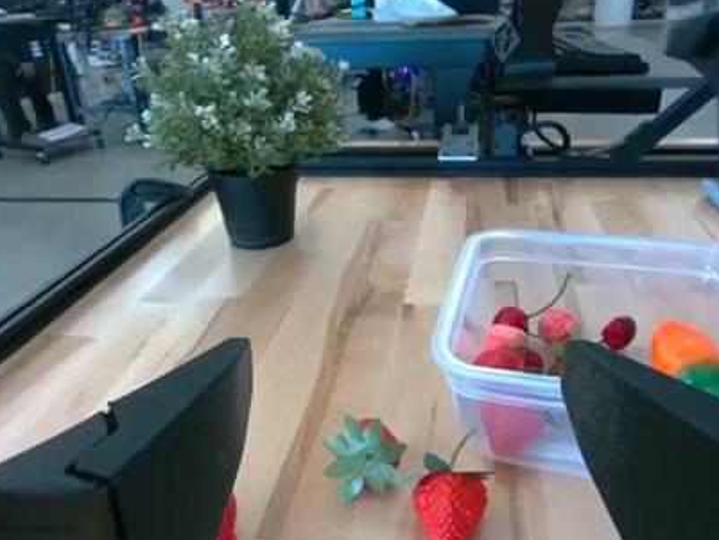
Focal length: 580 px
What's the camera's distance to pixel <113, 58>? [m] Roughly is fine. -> The camera is 3.90 meters from pixel <113, 58>.
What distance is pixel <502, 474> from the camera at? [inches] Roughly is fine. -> 12 inches.
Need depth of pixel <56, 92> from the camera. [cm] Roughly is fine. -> Roughly 384 centimeters.
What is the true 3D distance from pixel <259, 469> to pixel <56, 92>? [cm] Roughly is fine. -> Estimated: 425 centimeters.
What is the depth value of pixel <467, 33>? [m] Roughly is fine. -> That's 1.10 meters.
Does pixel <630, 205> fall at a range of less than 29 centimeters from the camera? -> No
